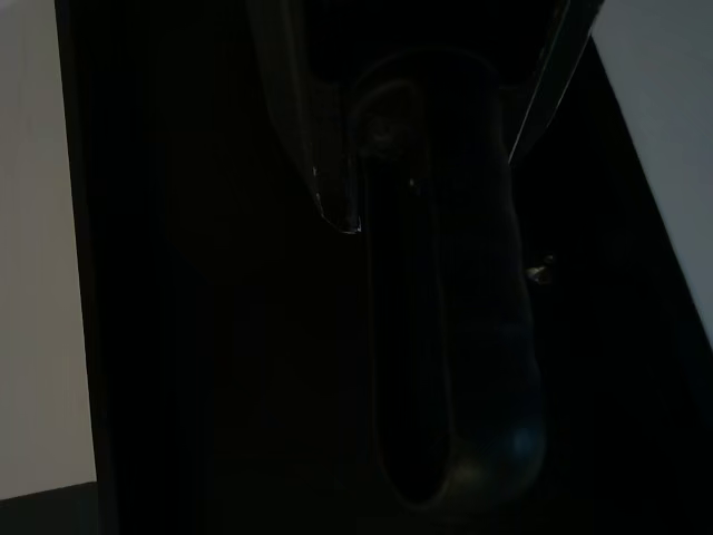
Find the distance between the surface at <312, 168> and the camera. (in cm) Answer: 7.0 cm
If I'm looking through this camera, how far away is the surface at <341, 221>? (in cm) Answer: 7.8 cm
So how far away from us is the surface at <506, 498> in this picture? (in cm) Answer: 5.4 cm
